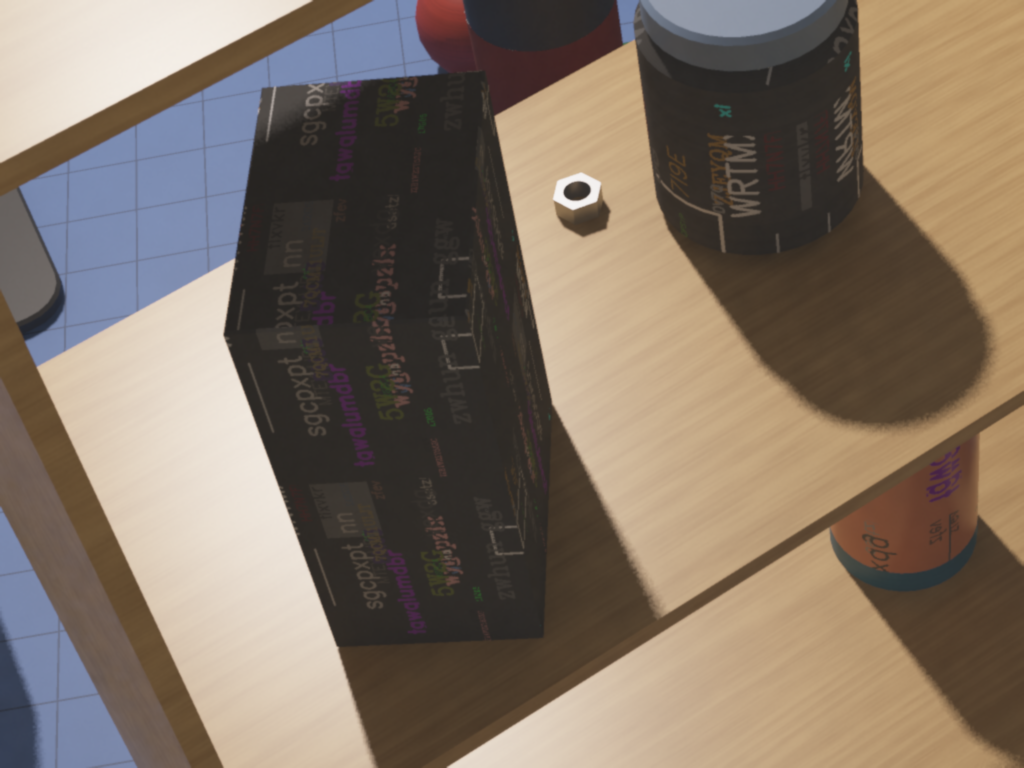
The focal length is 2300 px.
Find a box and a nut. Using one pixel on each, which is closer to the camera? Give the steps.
Box: pixel (396, 357), depth ≈ 62.3 cm
Nut: pixel (575, 190), depth ≈ 84.6 cm
Comparison: 62.3 < 84.6
Answer: box
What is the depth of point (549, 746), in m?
1.04
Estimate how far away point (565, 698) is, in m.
1.05
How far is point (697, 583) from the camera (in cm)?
73.3
